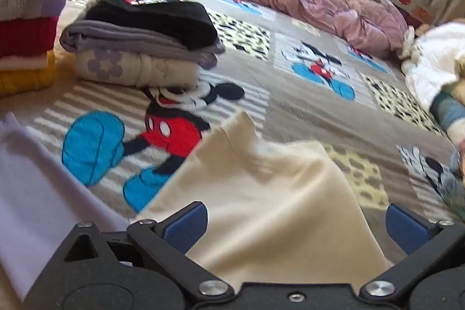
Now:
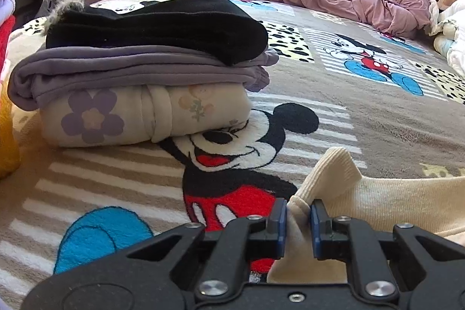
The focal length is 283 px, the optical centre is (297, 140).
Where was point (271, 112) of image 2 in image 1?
[214, 85]
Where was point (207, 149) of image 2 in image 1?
[166, 96]
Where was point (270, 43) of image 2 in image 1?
[239, 40]
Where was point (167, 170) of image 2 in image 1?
[140, 101]
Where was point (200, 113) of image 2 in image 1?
[166, 74]
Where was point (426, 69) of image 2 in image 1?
[376, 83]
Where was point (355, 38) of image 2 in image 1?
[318, 48]
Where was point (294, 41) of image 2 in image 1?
[260, 42]
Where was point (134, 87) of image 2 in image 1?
[133, 52]
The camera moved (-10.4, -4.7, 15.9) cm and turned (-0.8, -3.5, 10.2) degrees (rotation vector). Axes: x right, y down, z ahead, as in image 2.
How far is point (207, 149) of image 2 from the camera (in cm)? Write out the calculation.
Match in image 1: (166, 96)
Lens distortion: too large to triangulate
Depth by eye: about 25.3 cm
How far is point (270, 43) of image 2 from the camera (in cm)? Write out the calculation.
Match in image 1: (239, 40)
Lens distortion: too large to triangulate
Depth by eye: about 57.3 cm
